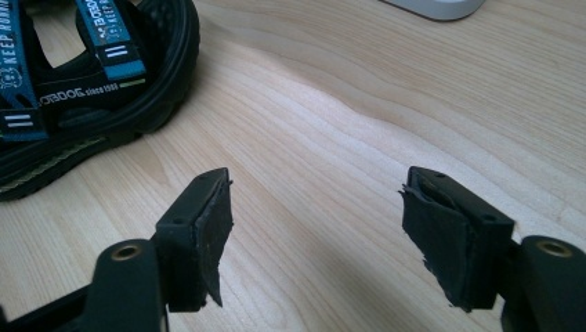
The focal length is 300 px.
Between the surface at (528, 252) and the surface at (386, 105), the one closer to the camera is the surface at (528, 252).
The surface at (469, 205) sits 72 mm from the camera.
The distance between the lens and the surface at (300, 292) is 142 mm.
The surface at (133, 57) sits 160 mm from the camera.
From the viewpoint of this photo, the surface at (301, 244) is 151 mm away.
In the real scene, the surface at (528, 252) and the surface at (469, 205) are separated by 15 mm, point to point.
